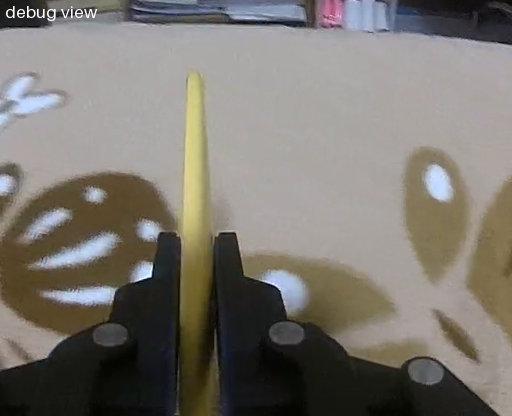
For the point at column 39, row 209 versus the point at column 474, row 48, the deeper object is the point at column 474, row 48.
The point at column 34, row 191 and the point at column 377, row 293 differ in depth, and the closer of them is the point at column 377, row 293.
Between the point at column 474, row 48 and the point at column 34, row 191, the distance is 40.1 centimetres.
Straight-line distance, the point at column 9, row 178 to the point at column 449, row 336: 29.6 centimetres.
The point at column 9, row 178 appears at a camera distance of 28.3 centimetres.
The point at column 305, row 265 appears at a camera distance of 24.8 centimetres.
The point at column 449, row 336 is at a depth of 21.7 centimetres.
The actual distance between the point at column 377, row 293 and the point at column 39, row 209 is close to 21.2 centimetres.
